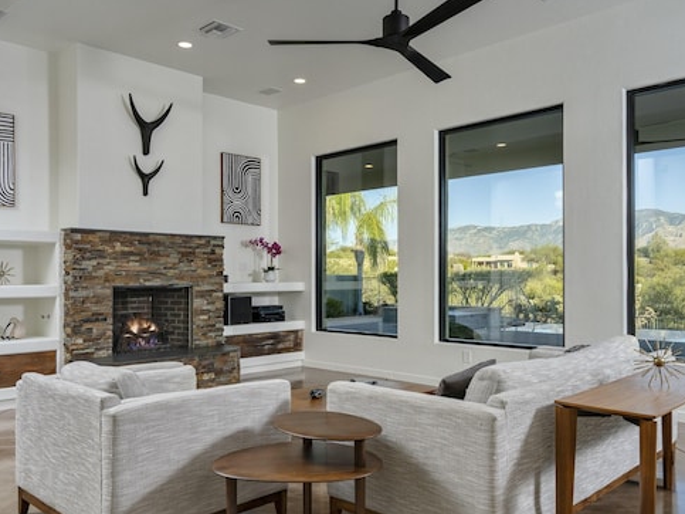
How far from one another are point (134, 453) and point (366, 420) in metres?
0.93

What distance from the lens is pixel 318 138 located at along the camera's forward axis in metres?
7.65

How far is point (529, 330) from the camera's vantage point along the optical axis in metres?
5.73

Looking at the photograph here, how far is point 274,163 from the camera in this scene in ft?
26.8

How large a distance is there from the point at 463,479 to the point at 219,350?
4441 mm

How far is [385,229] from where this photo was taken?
23.0 feet

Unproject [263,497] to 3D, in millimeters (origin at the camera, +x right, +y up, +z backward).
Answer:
(-367, -1113, -2754)

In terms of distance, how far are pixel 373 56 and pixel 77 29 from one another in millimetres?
2773

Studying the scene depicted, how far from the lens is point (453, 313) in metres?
6.30

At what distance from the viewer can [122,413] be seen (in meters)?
2.28

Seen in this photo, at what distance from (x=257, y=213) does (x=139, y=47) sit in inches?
102

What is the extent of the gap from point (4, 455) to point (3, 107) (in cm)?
345

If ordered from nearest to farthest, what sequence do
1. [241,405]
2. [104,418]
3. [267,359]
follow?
[104,418], [241,405], [267,359]

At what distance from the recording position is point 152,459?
2364 mm

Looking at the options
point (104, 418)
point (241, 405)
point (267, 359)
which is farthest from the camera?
point (267, 359)

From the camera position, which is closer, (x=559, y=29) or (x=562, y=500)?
(x=562, y=500)

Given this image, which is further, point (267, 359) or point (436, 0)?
point (267, 359)

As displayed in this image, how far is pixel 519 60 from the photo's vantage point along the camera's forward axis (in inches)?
224

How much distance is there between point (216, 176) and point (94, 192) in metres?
1.82

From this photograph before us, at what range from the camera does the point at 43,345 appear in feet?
18.2

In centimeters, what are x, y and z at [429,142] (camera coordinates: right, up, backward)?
(92, 121, -643)

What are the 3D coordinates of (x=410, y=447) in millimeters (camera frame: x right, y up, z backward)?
(281, -788, -2455)

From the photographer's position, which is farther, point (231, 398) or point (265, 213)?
point (265, 213)
